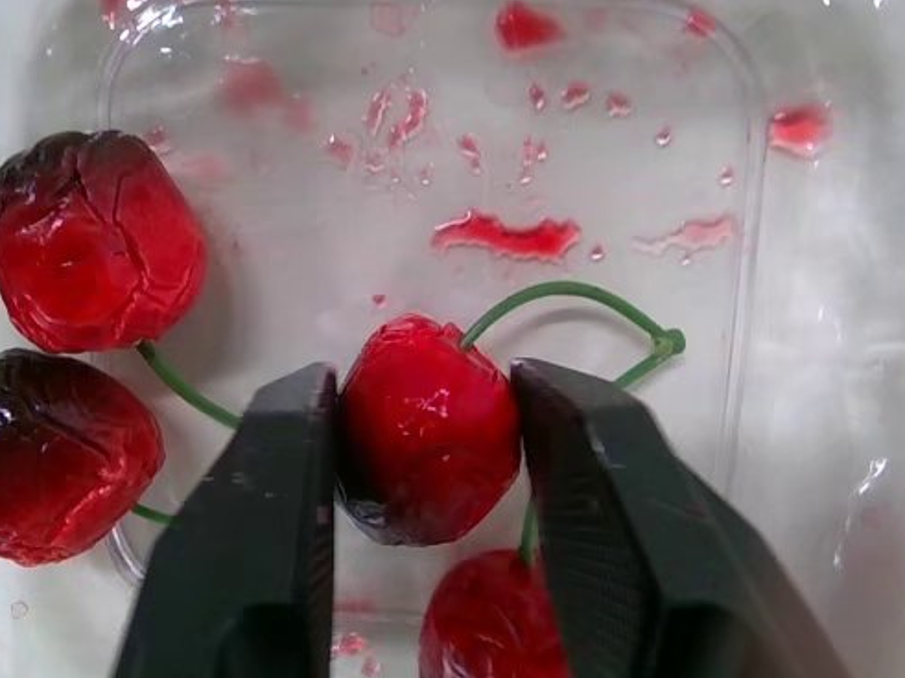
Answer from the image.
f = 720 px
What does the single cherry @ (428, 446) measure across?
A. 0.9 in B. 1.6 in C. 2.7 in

A

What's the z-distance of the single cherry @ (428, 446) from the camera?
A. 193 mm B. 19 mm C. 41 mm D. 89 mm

D

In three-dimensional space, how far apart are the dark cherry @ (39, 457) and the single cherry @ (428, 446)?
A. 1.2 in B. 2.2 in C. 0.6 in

B

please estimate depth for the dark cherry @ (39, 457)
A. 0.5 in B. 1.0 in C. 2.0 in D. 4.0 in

D

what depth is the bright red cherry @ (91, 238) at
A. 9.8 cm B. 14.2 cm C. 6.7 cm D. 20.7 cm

A

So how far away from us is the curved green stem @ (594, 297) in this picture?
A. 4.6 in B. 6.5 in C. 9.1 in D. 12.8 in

A

